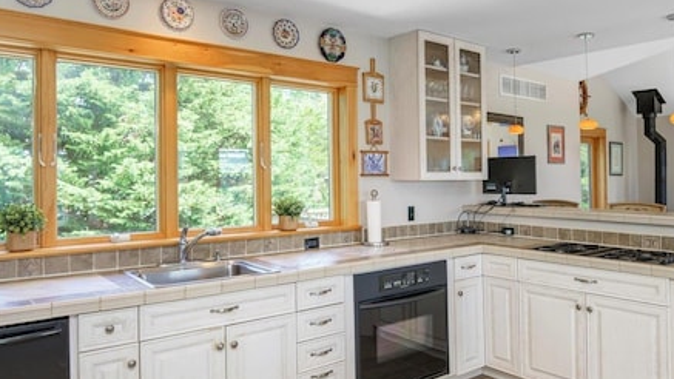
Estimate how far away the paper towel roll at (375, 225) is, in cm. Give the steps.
Opposite edges: (374, 200), (375, 245)
Actual size ~ 30.7 cm
Size in the image = sqrt((375 - 374)**2 + (245 - 200)**2) = 45 px
Focal length ~ 520 px
Depth = focal length * actual size / size in the image = 520 * 30.7 / 45 = 354.8 cm
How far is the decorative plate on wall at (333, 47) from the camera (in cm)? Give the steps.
Opposite edges: (332, 27), (332, 62)
Actual size ~ 23.9 cm
Size in the image = 62 - 27 = 35 px
Depth = focal length * actual size / size in the image = 520 * 23.9 / 35 = 355.1 cm
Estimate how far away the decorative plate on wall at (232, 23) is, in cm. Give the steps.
Opposite edges: (234, 8), (234, 38)
Actual size ~ 17.8 cm
Size in the image = 38 - 8 = 30 px
Depth = focal length * actual size / size in the image = 520 * 17.8 / 30 = 308.5 cm
